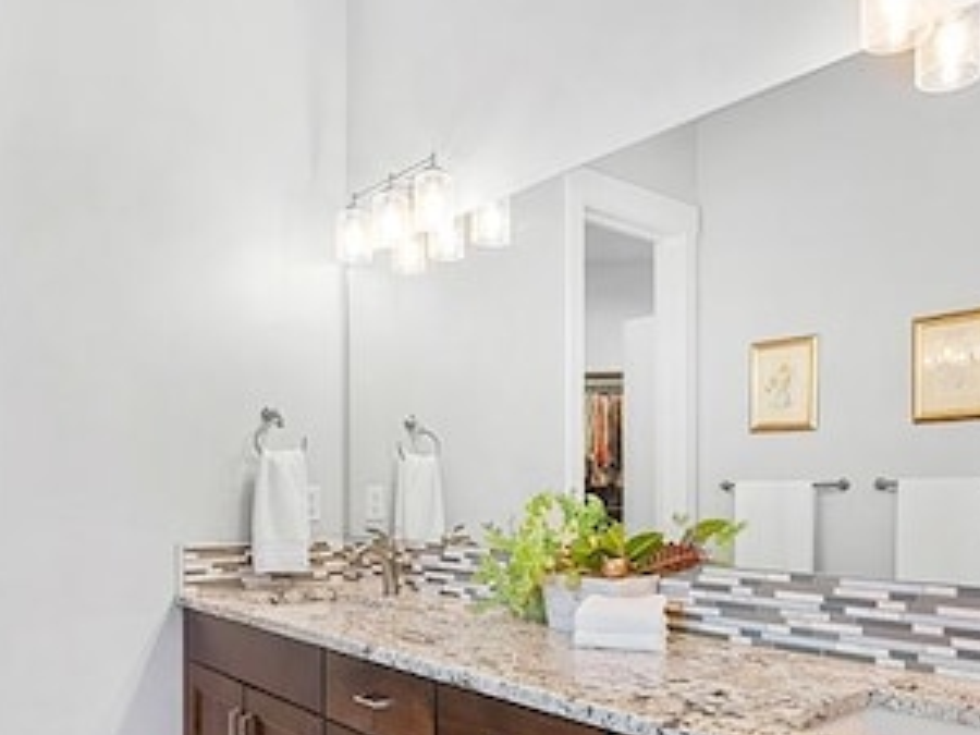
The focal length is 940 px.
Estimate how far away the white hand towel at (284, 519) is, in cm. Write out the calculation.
Opposite edges: (284, 447), (279, 576)
Actual span ≈ 38.3 cm
Apparent span = √((284 - 279)² + (576 - 447)²) = 129 px
Distance = focal length × actual span / apparent span = 940 × 38.3 / 129 = 279.1 cm
